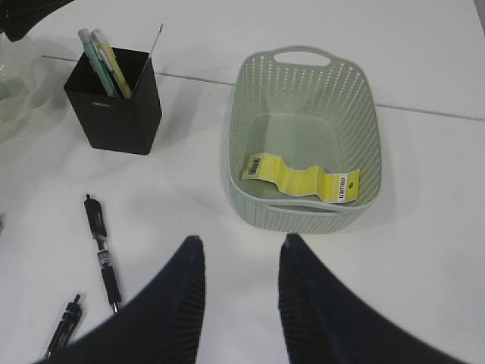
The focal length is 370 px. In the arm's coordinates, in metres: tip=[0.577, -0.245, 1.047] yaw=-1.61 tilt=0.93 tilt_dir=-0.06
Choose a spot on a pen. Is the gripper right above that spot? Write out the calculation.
Pen: pixel (93, 206)
Spot straight below the gripper: (228, 329)
Offset right in the image ≈ -0.150 m
Offset up in the image ≈ 0.127 m
Image right, in the arm's axes = (cos(yaw), sin(yaw)) = (cos(-1.61), sin(-1.61)) = (-0.039, -0.999)
Image up, in the arm's axes = (-sin(yaw), cos(yaw)) = (0.999, -0.039)
Move = offset right · image right + offset up · image up = -0.150 · (-0.039, -0.999) + 0.127 · (0.999, -0.039) = (0.133, 0.145) m
Target = tip + move = (0.577, -0.245) + (0.133, 0.145) = (0.710, -0.100) m
Length of the move = √(0.133² + 0.145²) = 0.197 m
Lined up (within 0.02 m)? 0.197 ≥ 0.02, so no
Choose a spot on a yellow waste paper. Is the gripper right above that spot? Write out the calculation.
Yellow waste paper: pixel (334, 187)
Spot straight below the gripper: (228, 329)
Offset right in the image ≈ 0.124 m
Offset up in the image ≈ 0.151 m
Image right, in the arm's axes = (cos(yaw), sin(yaw)) = (cos(-1.61), sin(-1.61)) = (-0.039, -0.999)
Image up, in the arm's axes = (-sin(yaw), cos(yaw)) = (0.999, -0.039)
Move = offset right · image right + offset up · image up = 0.124 · (-0.039, -0.999) + 0.151 · (0.999, -0.039) = (0.146, -0.130) m
Target = tip + move = (0.577, -0.245) + (0.146, -0.130) = (0.723, -0.375) m
Length of the move = √(0.146² + (-0.130)²) = 0.195 m
Lined up (within 0.02 m)? 0.195 ≥ 0.02, so no
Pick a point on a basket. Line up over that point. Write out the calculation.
Basket: pixel (308, 115)
Spot straight below the gripper: (228, 329)
Offset right in the image ≈ 0.110 m
Offset up in the image ≈ 0.269 m
Image right, in the arm's axes = (cos(yaw), sin(yaw)) = (cos(-1.61), sin(-1.61)) = (-0.039, -0.999)
Image up, in the arm's axes = (-sin(yaw), cos(yaw)) = (0.999, -0.039)
Move = offset right · image right + offset up · image up = 0.110 · (-0.039, -0.999) + 0.269 · (0.999, -0.039) = (0.264, -0.120) m
Target = tip + move = (0.577, -0.245) + (0.264, -0.120) = (0.841, -0.365) m
Length of the move = √(0.264² + (-0.120)²) = 0.290 m
Lined up before moving (within 0.02 m)? 0.290 ≥ 0.02, so no
